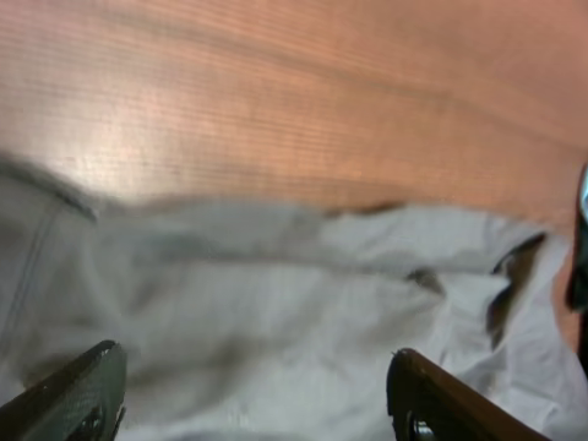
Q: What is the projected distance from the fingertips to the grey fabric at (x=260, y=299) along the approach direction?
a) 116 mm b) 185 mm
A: a) 116 mm
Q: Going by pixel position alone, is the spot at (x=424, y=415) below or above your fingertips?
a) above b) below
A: b) below
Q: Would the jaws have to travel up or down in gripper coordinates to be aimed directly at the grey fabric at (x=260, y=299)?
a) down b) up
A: a) down
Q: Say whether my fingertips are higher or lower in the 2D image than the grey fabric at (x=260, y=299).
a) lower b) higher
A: a) lower
